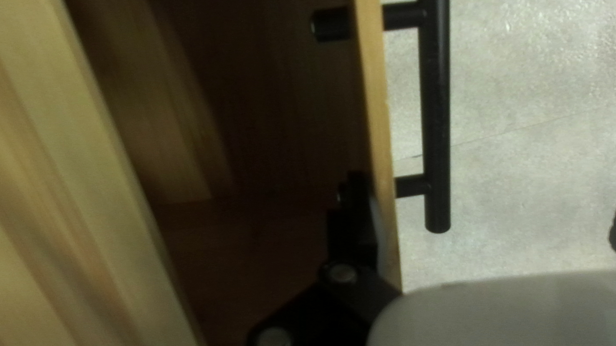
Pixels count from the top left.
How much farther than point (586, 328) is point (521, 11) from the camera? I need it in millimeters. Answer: 172 mm behind.
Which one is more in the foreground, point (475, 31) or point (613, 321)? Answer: Point (613, 321) is nearer the lens.
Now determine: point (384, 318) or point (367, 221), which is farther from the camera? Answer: Point (367, 221), I'd say.
